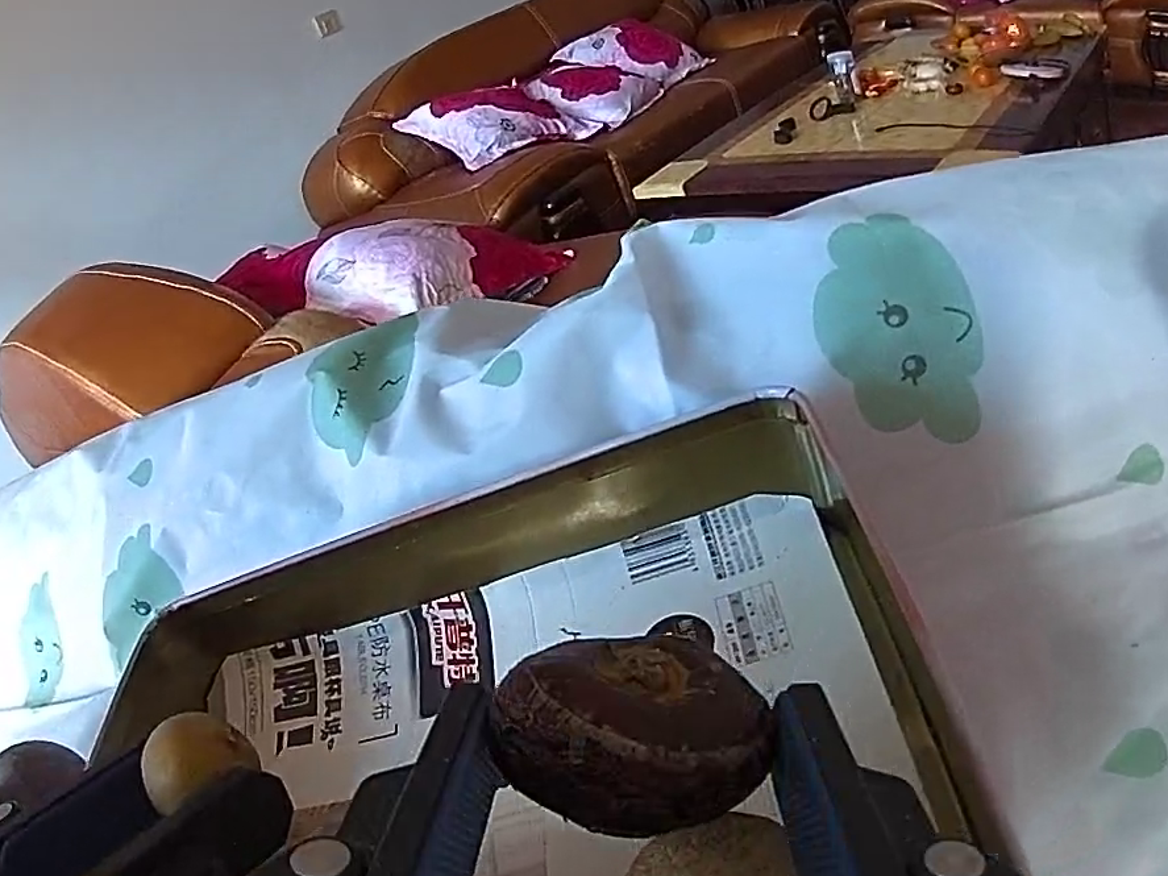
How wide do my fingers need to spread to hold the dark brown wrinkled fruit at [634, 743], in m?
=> Roughly 0.040 m.
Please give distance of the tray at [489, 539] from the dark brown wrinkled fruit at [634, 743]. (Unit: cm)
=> Best guess: 11.8 cm.
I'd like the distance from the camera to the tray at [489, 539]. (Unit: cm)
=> About 21.3 cm.
